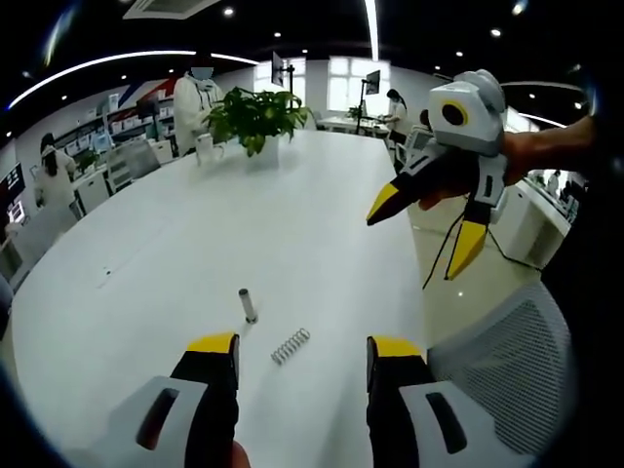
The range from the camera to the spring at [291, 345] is 8.9 inches.
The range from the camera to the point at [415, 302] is 10.8 inches.
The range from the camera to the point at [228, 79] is 168.7 inches.
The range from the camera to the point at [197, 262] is 13.1 inches.
